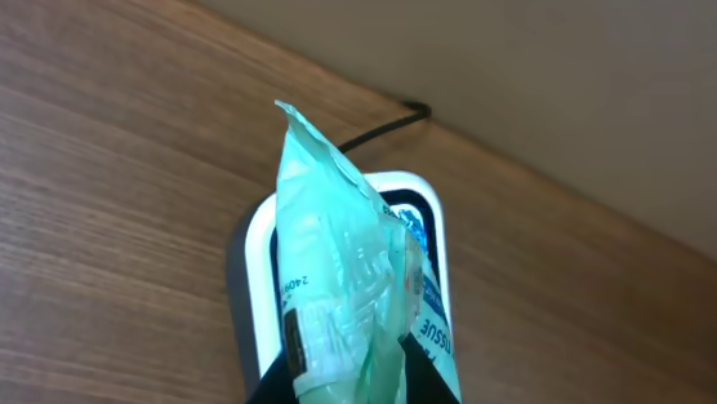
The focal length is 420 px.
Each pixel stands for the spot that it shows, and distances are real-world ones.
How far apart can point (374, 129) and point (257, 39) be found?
0.097 metres

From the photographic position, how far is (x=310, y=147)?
9.8cm

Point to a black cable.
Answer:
(383, 125)

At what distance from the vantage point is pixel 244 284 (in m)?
0.152

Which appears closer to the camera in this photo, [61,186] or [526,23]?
[61,186]

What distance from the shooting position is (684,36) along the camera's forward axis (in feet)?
0.694

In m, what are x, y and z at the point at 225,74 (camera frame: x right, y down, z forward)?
(-0.082, -0.078, 0.253)

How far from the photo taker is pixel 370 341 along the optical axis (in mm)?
77

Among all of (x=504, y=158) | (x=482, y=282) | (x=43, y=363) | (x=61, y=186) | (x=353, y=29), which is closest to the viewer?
(x=43, y=363)

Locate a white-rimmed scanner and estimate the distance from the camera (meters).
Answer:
[254,271], 0.147 meters

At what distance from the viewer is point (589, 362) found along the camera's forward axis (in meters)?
0.319

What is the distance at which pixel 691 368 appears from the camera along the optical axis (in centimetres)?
37.3

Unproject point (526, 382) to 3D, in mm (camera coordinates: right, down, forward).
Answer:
(114, 123, 287)

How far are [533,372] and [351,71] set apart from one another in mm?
244

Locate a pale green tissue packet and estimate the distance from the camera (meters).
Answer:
(337, 258), 0.085 meters

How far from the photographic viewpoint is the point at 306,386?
0.071m

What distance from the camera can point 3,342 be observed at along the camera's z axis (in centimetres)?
17.3

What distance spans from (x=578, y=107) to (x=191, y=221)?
0.251m

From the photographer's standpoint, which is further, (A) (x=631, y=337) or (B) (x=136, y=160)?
(A) (x=631, y=337)

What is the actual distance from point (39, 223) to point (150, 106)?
3.15 inches
